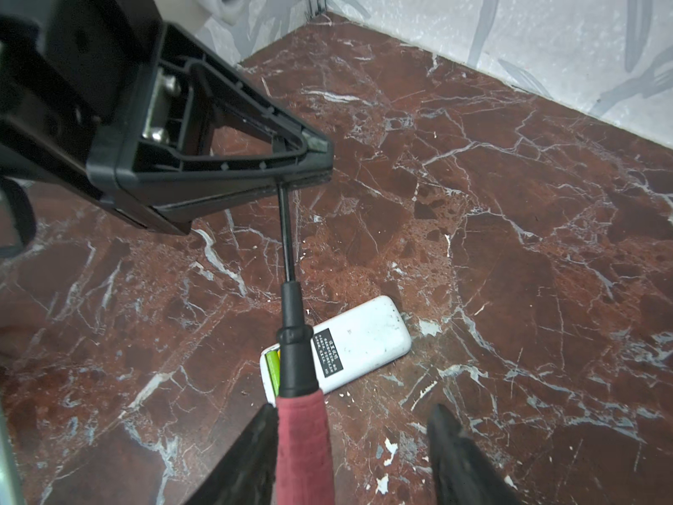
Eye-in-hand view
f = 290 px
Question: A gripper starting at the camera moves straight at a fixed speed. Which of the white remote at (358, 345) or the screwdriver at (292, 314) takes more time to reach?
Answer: the white remote

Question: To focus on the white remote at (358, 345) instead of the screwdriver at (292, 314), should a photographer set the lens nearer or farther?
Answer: farther

